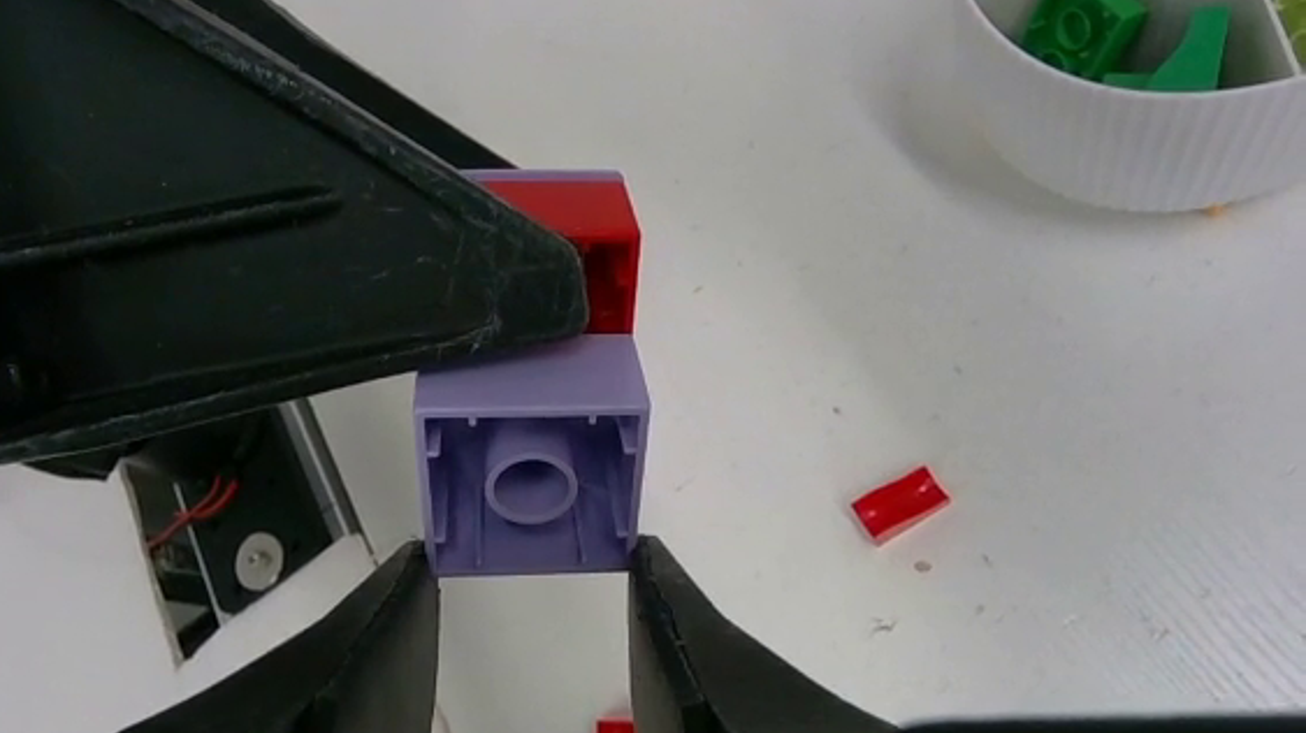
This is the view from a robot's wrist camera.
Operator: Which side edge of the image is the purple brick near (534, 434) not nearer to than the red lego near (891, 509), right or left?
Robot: Right
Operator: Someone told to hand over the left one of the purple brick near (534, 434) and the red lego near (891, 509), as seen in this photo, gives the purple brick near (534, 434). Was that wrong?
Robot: No
